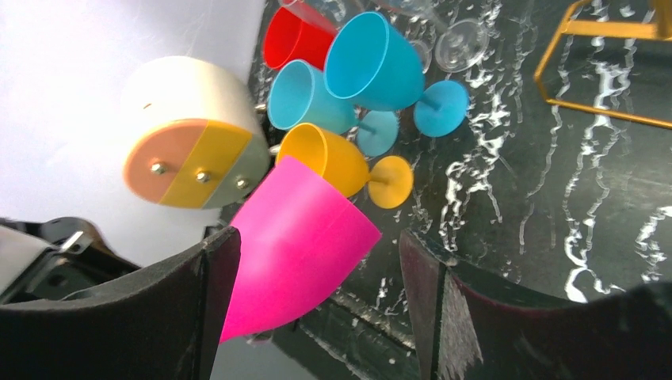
how far left-right is the red cup at pixel (304, 49) relative to the hand
(in cm) Maybe 2.6 cm left.
Looking at this frame, how far are the fingertips from the yellow cup at pixel (327, 153)? (in cm) Looks like 19.8 cm.
Ignoring left-right and up-down, how far ahead of the fingers along the tool axis is the red cup at pixel (304, 49)? (in cm) 31.3 cm.
